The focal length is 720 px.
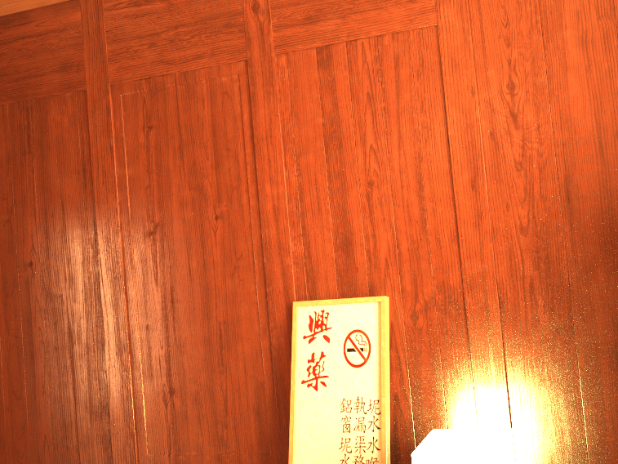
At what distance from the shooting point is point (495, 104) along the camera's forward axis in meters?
2.60

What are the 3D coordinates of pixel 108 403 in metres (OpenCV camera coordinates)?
(-0.87, 0.75, 3.30)

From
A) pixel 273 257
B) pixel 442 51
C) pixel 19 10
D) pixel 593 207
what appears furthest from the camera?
pixel 19 10

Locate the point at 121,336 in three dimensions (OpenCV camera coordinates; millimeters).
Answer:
(-808, 449, 3254)

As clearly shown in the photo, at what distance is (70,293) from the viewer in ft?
11.1

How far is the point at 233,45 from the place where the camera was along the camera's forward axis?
9.91ft

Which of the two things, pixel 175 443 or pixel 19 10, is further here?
pixel 19 10

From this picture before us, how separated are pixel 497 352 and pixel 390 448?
0.57m

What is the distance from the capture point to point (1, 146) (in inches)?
139

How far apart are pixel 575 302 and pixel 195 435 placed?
1.66m

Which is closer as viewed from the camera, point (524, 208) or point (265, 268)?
point (524, 208)

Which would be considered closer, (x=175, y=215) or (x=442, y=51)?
(x=442, y=51)

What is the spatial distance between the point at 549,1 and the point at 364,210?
104 centimetres

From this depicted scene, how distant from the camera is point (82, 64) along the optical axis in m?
3.33

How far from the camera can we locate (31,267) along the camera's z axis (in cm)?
346

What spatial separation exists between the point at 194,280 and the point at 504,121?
1.44 m

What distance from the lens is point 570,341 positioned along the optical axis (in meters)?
2.51

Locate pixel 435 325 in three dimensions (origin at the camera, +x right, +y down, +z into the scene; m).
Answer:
(0.48, 0.35, 2.70)

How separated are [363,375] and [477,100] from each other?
1.10 m

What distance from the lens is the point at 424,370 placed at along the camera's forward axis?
2723 mm

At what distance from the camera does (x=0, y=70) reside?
11.5 ft

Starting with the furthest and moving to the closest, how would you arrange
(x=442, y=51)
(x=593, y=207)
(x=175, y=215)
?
1. (x=175, y=215)
2. (x=442, y=51)
3. (x=593, y=207)

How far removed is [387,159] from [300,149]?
369 millimetres
